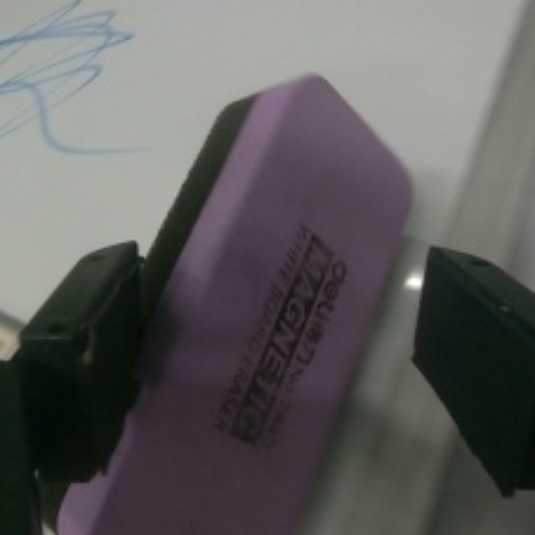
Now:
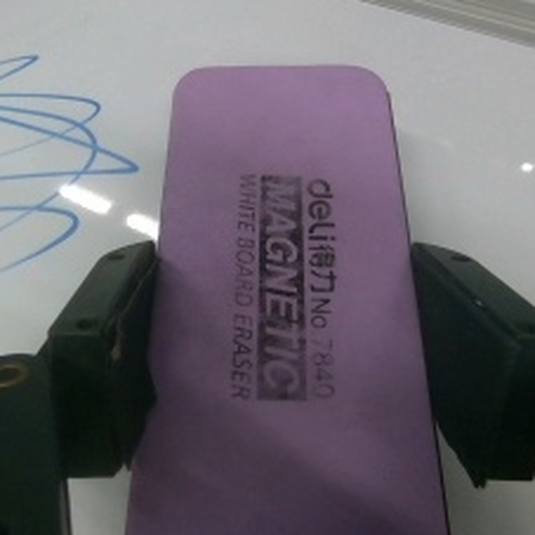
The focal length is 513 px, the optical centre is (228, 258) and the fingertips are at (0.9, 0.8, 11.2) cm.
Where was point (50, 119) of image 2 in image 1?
[87, 27]
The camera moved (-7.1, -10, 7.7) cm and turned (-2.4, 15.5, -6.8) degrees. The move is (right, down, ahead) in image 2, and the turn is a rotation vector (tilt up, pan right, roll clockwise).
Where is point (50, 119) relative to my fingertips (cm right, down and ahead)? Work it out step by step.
Match in image 1: (87, 27)
Lens distortion: small
Without the rotation = (87, 27) rotated by (2.4, -15.5, 6.8) degrees = (-48, -55)
Shift in y = -55 − 119 = -174 px
Pixels from centre = -55 − 258 = -313 px
Depth = (focal length × move down − pixels from centre × move ahead) ÷ shift = (513 × (-10) − (-313) × 7.7) ÷ (-174) = (-5130 − (-2410.1)) ÷ (-174) = -2719.9 ÷ (-174) = 15.6 cm
Right of the camera = (x − centre x) × depth ÷ focal length = (50 − 228) × 15.6 ÷ 513 = -5.4 cm
Down from the camera = (y − centre y) × depth ÷ focal length = (119 − 258) × 15.6 ÷ 513 = -4.2 cm
Offset = (right, down, depth) − fingertips = (-5.4, -4.2, 15.6) − (0.9, 0.8, 11.2) = (-6.3, -5.0, 4.4) cm
Between the fingers? no
